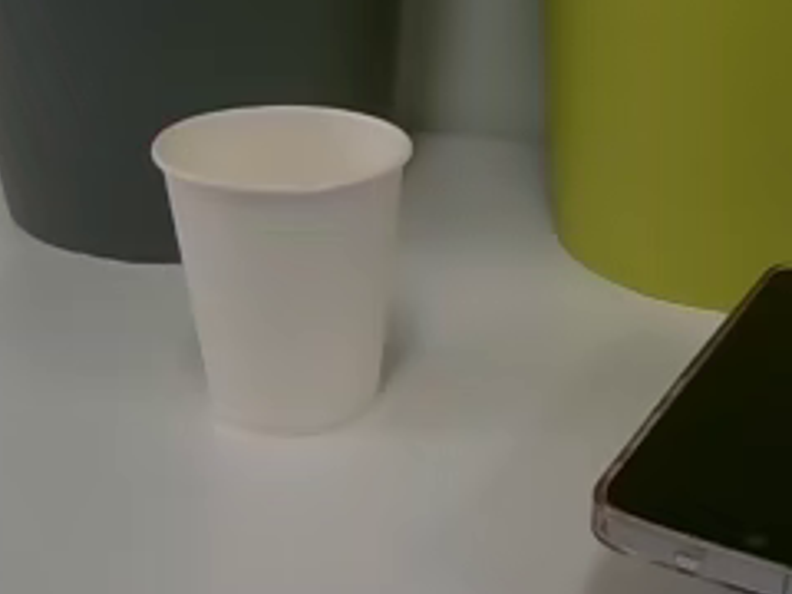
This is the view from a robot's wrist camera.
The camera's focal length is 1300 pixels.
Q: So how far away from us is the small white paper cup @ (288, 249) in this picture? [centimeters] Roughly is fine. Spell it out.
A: thirty-five centimetres
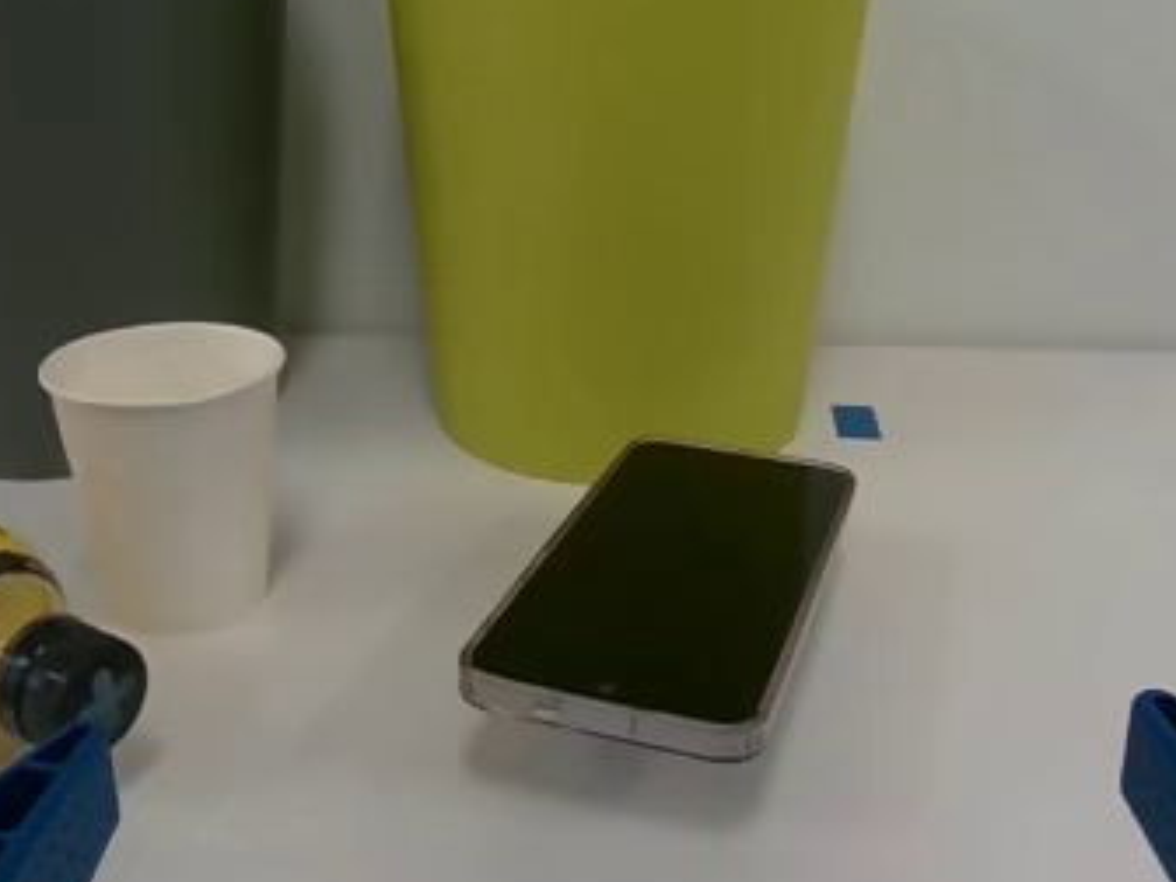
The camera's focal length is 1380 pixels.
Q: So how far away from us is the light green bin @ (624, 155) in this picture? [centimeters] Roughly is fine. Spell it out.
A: forty-eight centimetres
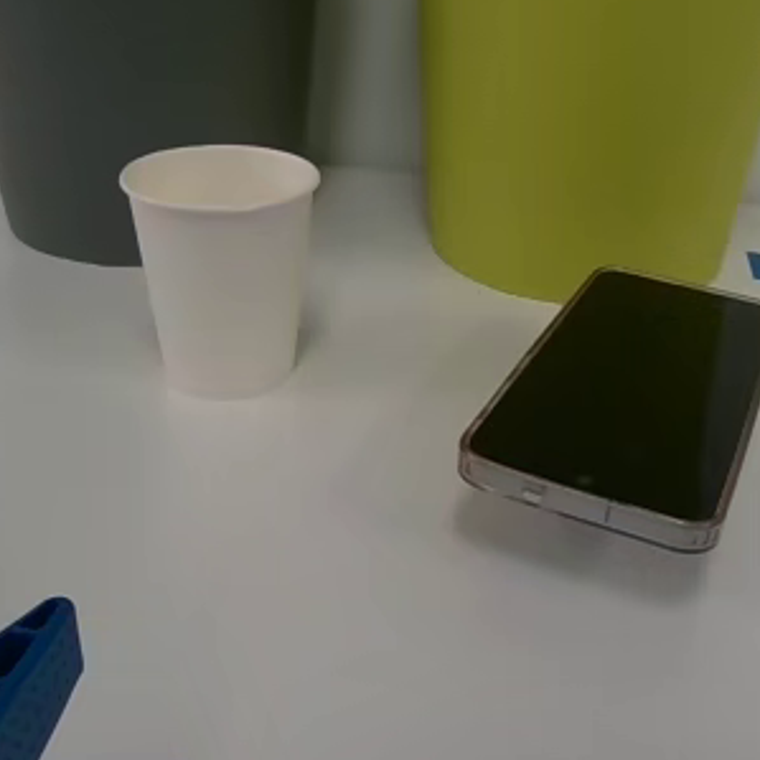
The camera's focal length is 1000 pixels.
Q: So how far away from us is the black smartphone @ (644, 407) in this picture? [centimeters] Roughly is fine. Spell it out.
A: thirty-three centimetres
